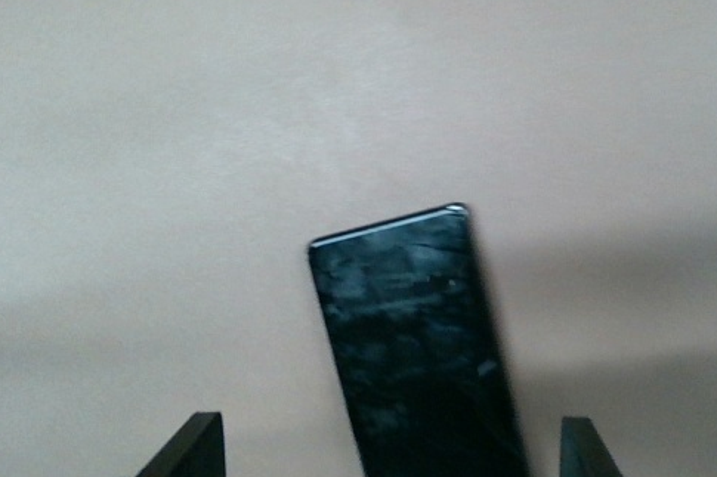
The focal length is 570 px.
the long slim black phone at [425, 384] fingertip range - 9 centimeters
